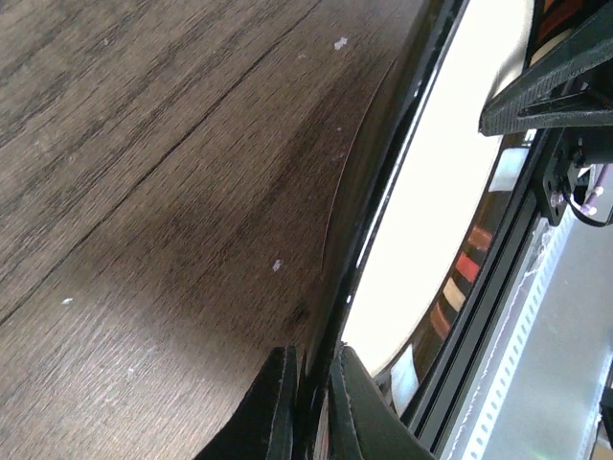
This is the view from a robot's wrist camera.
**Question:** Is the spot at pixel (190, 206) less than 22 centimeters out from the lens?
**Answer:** yes

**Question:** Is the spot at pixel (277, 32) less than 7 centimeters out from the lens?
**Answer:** no

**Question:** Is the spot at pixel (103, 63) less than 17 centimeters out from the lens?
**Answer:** yes

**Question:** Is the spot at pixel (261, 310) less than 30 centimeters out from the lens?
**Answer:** yes

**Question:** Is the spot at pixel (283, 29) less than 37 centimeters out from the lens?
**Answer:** yes

